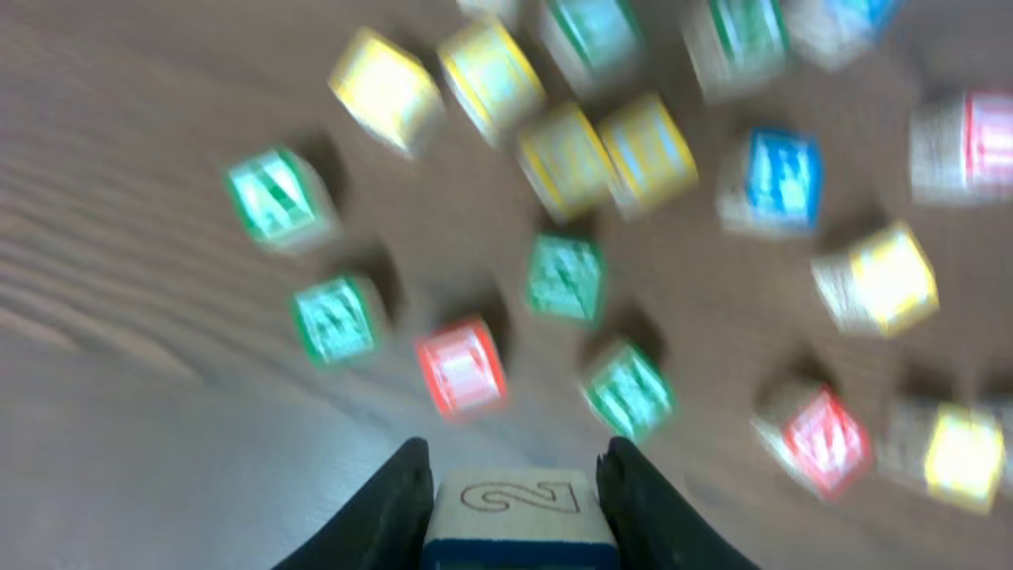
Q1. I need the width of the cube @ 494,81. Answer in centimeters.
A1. 3 centimeters

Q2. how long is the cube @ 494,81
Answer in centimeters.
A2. 5 centimeters

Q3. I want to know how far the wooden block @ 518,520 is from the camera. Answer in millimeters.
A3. 76 millimeters

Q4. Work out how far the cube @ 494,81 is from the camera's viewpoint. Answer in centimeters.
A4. 22 centimeters

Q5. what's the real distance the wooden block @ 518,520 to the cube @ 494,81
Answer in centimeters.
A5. 18 centimeters

